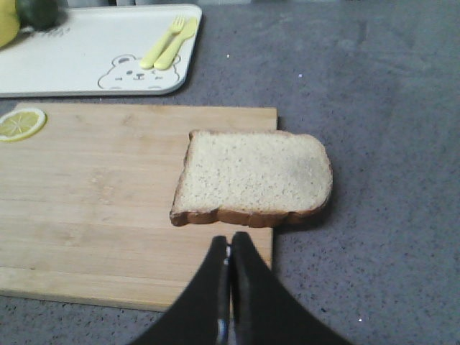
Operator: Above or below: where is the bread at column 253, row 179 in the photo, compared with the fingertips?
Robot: above
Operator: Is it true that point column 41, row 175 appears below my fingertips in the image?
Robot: no
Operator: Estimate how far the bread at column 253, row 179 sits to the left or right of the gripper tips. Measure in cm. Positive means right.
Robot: 1.8
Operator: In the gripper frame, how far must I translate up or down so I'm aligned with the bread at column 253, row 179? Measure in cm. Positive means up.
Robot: -5.2
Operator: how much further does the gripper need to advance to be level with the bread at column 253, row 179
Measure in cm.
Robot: 19.1
